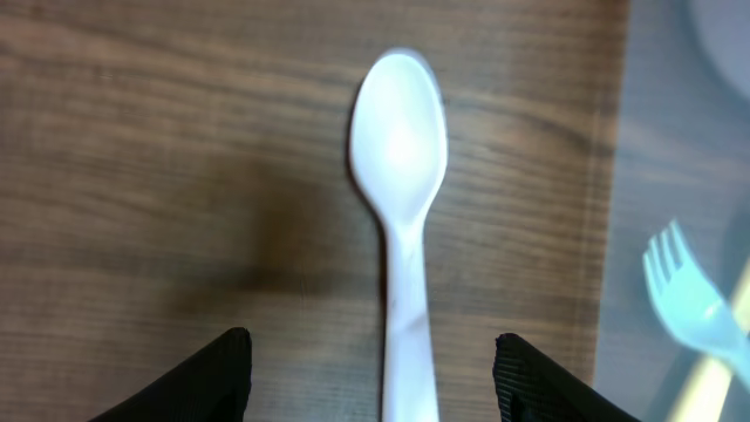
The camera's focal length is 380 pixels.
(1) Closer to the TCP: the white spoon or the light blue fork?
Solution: the white spoon
